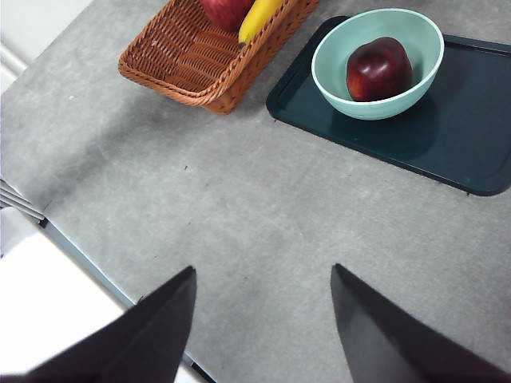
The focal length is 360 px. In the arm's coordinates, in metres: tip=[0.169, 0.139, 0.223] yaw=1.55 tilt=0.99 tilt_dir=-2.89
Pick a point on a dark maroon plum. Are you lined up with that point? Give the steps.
Dark maroon plum: pixel (379, 69)
Spot straight below the gripper: (358, 358)
Gap right in the picture ≈ 0.061 m
Gap up in the picture ≈ 0.237 m
Picture right, in the arm's axes = (cos(yaw), sin(yaw)) = (cos(1.55), sin(1.55)) = (0.021, 1.000)
Picture up, in the arm's axes = (-sin(yaw), cos(yaw)) = (-1.000, 0.021)
Move = gap right · picture right + gap up · picture up = 0.061 · (0.021, 1.000) + 0.237 · (-1.000, 0.021) = (-0.236, 0.066) m
Goal = tip + move = (0.169, 0.139) + (-0.236, 0.066) = (-0.067, 0.205) m
Length of the move = √((-0.236)² + 0.066²) = 0.245 m
Lined up (within 0.02 m)? 0.245 ≥ 0.02, so no
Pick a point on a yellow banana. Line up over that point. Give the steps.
Yellow banana: pixel (257, 17)
Spot straight below the gripper: (358, 358)
Gap right in the picture ≈ -0.061 m
Gap up in the picture ≈ 0.377 m
Picture right, in the arm's axes = (cos(yaw), sin(yaw)) = (cos(1.55), sin(1.55)) = (0.021, 1.000)
Picture up, in the arm's axes = (-sin(yaw), cos(yaw)) = (-1.000, 0.021)
Move = gap right · picture right + gap up · picture up = -0.061 · (0.021, 1.000) + 0.377 · (-1.000, 0.021) = (-0.378, -0.053) m
Goal = tip + move = (0.169, 0.139) + (-0.378, -0.053) = (-0.209, 0.086) m
Length of the move = √((-0.378)² + (-0.053)²) = 0.382 m
Lined up before the move (within 0.02 m)? 0.382 ≥ 0.02, so no
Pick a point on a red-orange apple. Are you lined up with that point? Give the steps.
Red-orange apple: pixel (225, 12)
Spot straight below the gripper: (358, 358)
Gap right in the picture ≈ -0.107 m
Gap up in the picture ≈ 0.415 m
Picture right, in the arm's axes = (cos(yaw), sin(yaw)) = (cos(1.55), sin(1.55)) = (0.021, 1.000)
Picture up, in the arm's axes = (-sin(yaw), cos(yaw)) = (-1.000, 0.021)
Move = gap right · picture right + gap up · picture up = -0.107 · (0.021, 1.000) + 0.415 · (-1.000, 0.021) = (-0.417, -0.098) m
Goal = tip + move = (0.169, 0.139) + (-0.417, -0.098) = (-0.248, 0.041) m
Length of the move = √((-0.417)² + (-0.098)²) = 0.428 m
Lined up (within 0.02 m)? 0.428 ≥ 0.02, so no
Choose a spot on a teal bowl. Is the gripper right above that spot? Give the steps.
Teal bowl: pixel (415, 36)
Spot straight below the gripper: (358, 358)
Gap right in the picture ≈ 0.101 m
Gap up in the picture ≈ 0.277 m
Picture right, in the arm's axes = (cos(yaw), sin(yaw)) = (cos(1.55), sin(1.55)) = (0.021, 1.000)
Picture up, in the arm's axes = (-sin(yaw), cos(yaw)) = (-1.000, 0.021)
Move = gap right · picture right + gap up · picture up = 0.101 · (0.021, 1.000) + 0.277 · (-1.000, 0.021) = (-0.275, 0.107) m
Goal = tip + move = (0.169, 0.139) + (-0.275, 0.107) = (-0.106, 0.246) m
Length of the move = √((-0.275)² + 0.107²) = 0.295 m
Lined up (within 0.02 m)? 0.295 ≥ 0.02, so no
